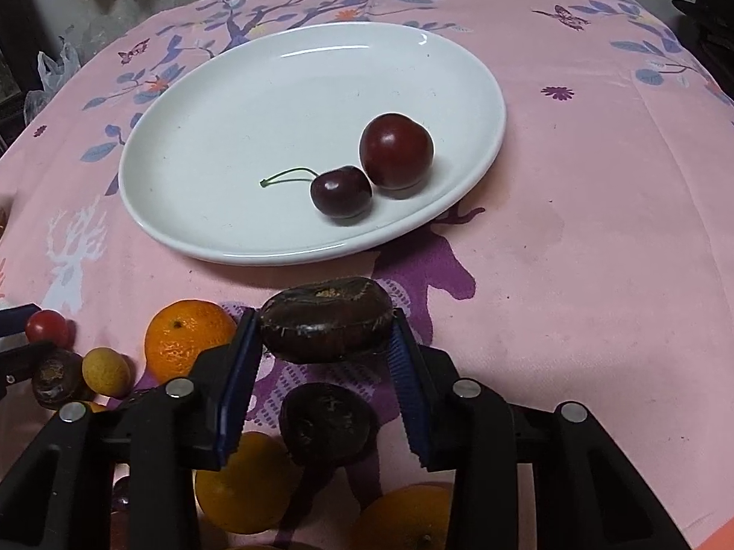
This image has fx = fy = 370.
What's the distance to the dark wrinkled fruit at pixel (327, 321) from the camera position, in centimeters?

about 10.6cm

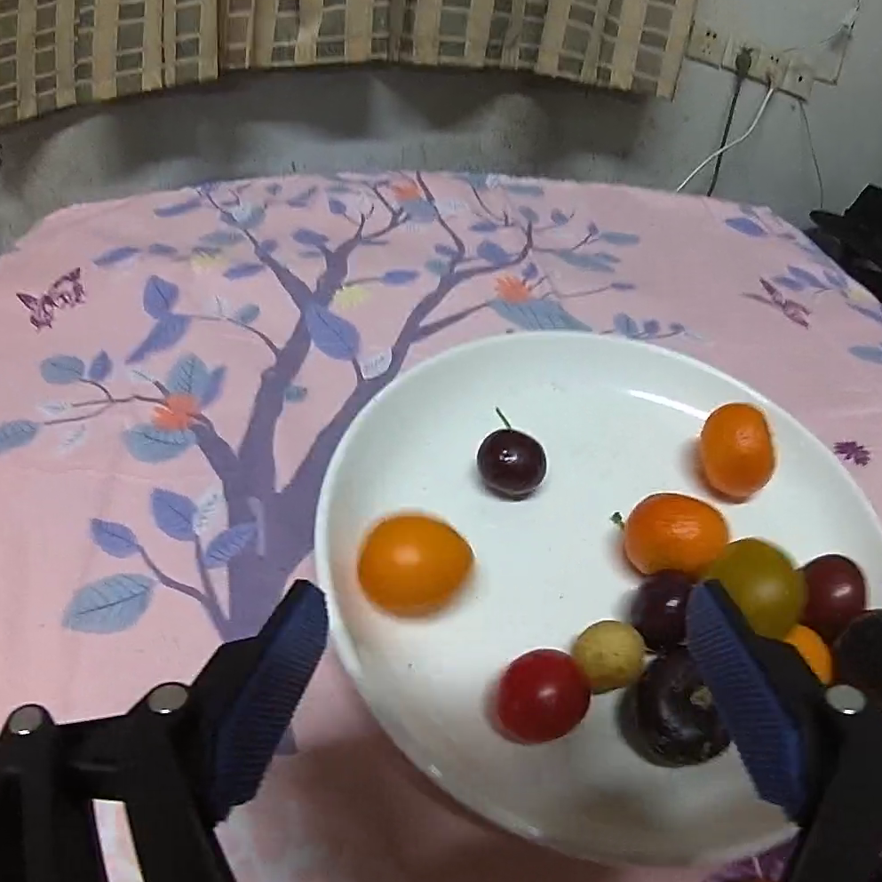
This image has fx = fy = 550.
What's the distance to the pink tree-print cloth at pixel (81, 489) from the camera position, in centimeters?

about 20.2cm

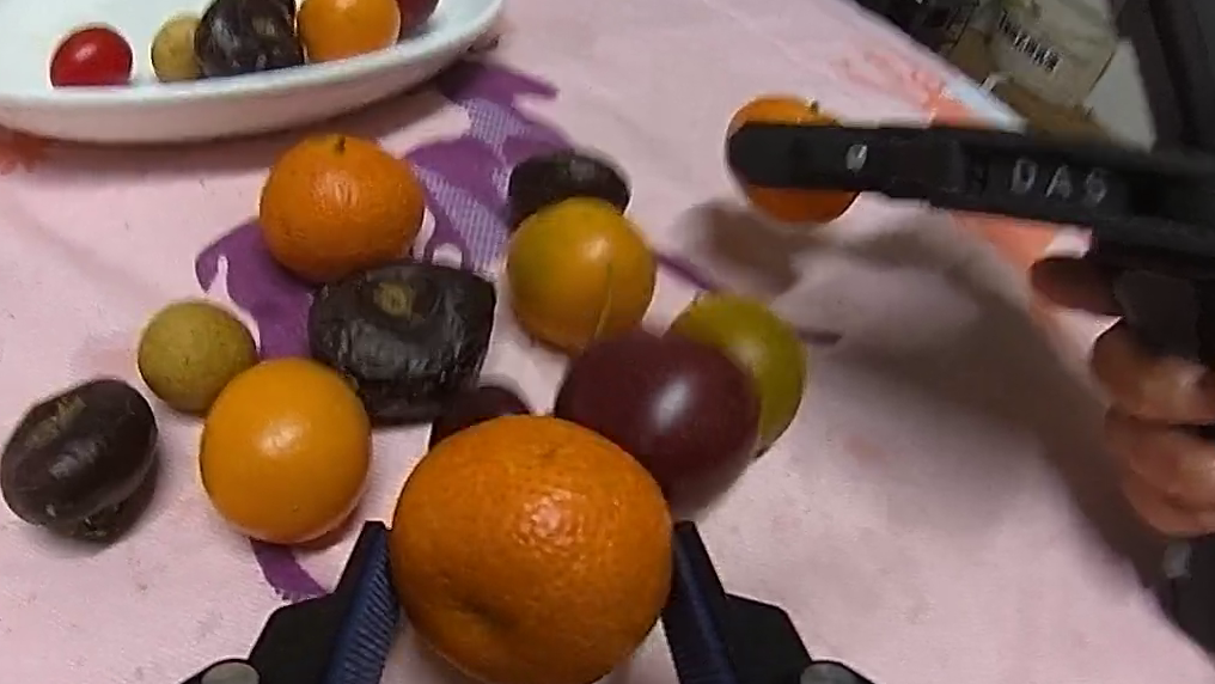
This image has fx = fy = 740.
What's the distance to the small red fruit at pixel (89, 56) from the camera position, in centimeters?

about 19.9cm

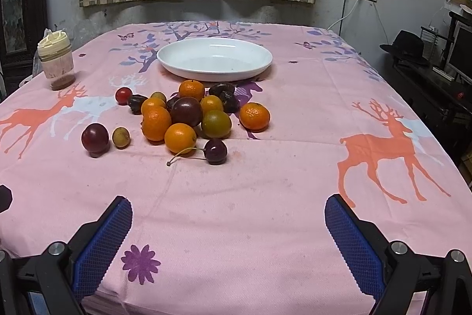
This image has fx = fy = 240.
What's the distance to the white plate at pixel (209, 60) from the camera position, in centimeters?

about 55.6cm

